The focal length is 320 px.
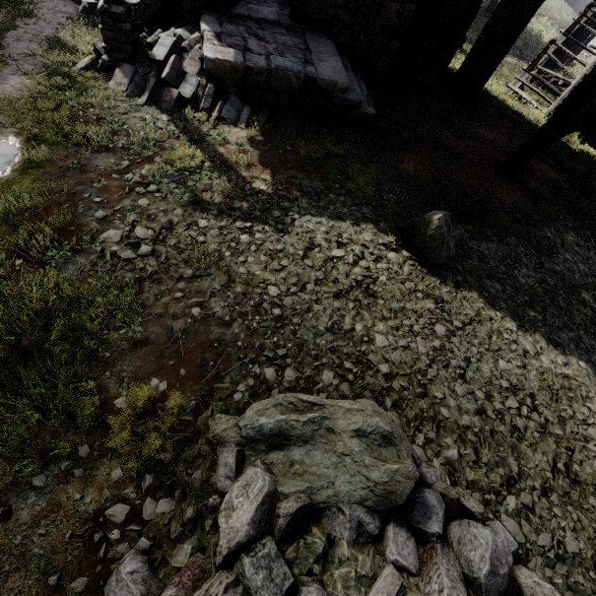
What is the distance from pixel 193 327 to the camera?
169 inches

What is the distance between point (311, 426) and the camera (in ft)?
10.6

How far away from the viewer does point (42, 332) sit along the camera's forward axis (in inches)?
149

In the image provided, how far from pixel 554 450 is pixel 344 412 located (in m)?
3.81

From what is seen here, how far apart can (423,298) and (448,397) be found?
5.77 feet

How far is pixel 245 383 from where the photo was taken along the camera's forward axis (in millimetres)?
4027

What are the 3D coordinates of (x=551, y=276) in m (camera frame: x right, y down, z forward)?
(5.88, -0.51, 7.20)

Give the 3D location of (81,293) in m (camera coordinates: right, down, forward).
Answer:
(-2.86, -0.07, 4.22)

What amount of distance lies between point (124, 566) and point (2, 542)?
3.53ft

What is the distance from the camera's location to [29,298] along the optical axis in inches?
147

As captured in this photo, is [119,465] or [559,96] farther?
[559,96]

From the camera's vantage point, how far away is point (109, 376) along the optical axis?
371 centimetres

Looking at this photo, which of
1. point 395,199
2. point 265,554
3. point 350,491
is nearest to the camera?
point 265,554

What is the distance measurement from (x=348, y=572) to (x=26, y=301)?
4.38 meters

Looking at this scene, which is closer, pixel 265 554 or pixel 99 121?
pixel 265 554

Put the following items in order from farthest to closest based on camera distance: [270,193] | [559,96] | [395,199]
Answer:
1. [559,96]
2. [395,199]
3. [270,193]

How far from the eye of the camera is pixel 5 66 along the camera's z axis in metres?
6.37

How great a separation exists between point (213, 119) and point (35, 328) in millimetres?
5654

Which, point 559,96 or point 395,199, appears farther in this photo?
point 559,96

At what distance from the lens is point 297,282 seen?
202 inches

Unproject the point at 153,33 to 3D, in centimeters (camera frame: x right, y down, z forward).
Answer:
(-354, -650, 769)

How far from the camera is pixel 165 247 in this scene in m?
4.93

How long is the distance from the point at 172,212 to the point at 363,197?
153 inches
